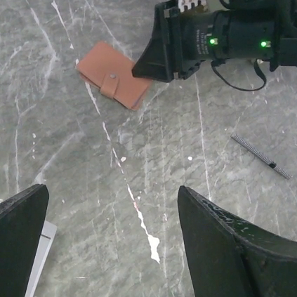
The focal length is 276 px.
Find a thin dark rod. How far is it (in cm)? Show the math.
Pixel: (260, 157)
Edge pixels: (232, 134), (290, 177)
Span in pixels = √((290 − 232)² + (177 − 134)²) = 72 px
True span ≈ 13.0 cm
Distance from the camera = focal length × true span ÷ span in pixels = 276 × 13.0 ÷ 72 = 49.8 cm
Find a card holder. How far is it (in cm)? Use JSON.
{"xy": [113, 84], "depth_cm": 41.7}
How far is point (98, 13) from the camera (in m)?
0.475
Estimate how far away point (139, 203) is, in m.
0.389
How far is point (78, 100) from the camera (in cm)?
41.0
